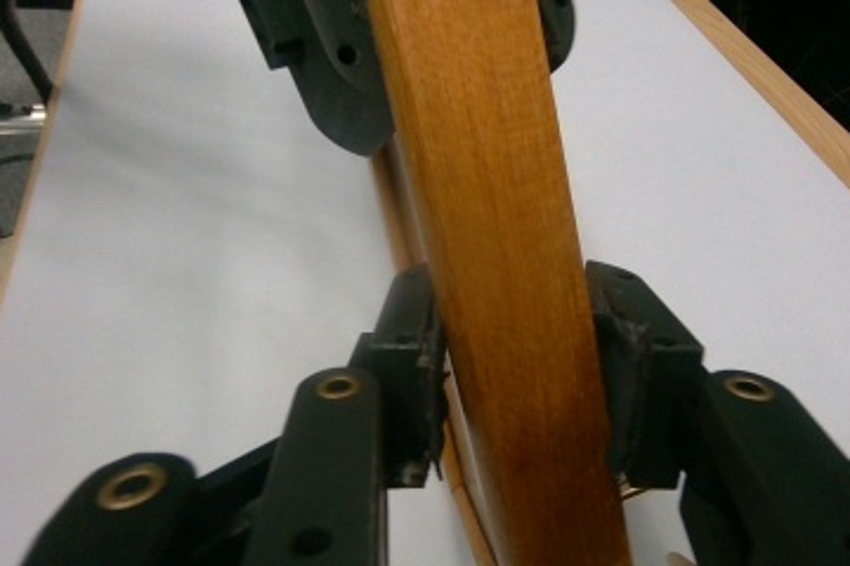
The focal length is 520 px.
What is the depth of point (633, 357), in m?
0.074
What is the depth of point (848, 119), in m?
1.315
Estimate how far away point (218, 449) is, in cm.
20.5
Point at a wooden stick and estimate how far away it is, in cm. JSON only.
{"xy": [461, 48], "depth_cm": 6.9}
